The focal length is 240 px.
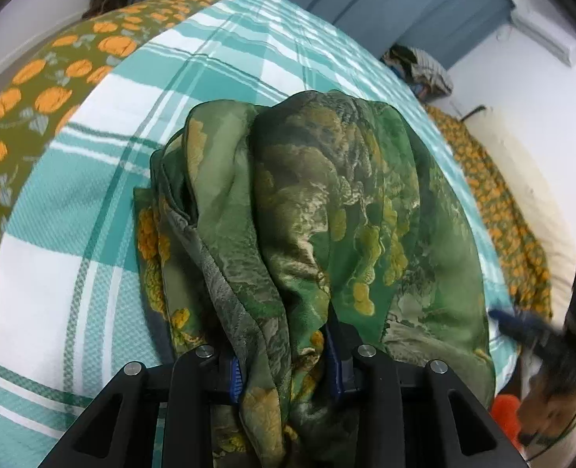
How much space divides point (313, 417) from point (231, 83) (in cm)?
29.4

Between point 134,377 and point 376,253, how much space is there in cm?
12.5

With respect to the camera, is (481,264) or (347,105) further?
(481,264)

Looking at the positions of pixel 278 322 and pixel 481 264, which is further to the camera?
pixel 481 264

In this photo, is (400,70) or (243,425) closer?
(243,425)

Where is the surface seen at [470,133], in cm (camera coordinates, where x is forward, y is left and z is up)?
(136.3, -139.5, 78.5)

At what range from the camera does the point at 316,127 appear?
0.12 m

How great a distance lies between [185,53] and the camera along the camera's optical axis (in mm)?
215

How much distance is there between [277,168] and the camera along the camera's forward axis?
108 millimetres

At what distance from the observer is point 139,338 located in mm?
102

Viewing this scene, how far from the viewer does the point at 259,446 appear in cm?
6.2

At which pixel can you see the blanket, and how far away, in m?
[86, 259], 0.100 m

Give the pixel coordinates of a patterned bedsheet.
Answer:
[27,113]

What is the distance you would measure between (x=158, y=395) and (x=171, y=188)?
88mm

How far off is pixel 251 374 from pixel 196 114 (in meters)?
0.12

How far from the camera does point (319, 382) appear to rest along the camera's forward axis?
80 millimetres

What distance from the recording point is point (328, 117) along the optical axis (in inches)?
4.82

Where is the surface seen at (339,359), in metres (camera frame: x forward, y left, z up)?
(0.074, -0.018, -0.043)

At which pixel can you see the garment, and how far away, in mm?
(323, 219), 102 mm

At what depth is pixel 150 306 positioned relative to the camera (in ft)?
0.37
